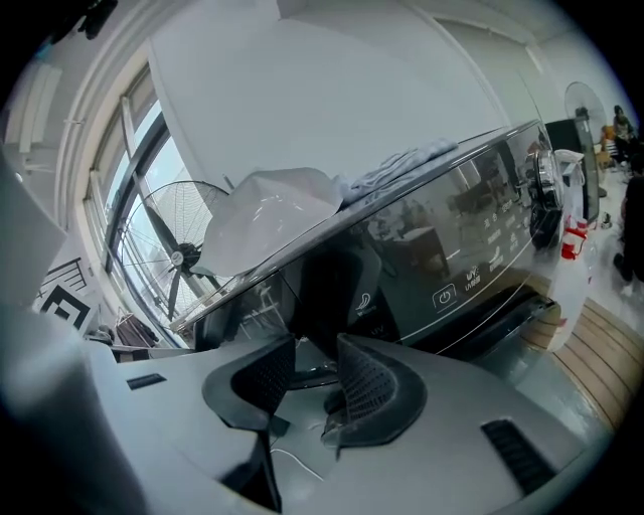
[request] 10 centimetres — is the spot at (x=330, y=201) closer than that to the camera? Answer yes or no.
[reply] no
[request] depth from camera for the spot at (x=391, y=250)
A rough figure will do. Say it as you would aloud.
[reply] nine centimetres
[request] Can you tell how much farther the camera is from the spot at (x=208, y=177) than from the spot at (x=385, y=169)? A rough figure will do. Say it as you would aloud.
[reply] fifty-six centimetres
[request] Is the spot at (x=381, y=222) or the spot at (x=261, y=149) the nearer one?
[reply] the spot at (x=381, y=222)
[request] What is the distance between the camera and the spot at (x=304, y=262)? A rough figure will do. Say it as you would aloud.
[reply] ten centimetres
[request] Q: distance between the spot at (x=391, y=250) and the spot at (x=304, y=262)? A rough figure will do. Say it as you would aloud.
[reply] six centimetres
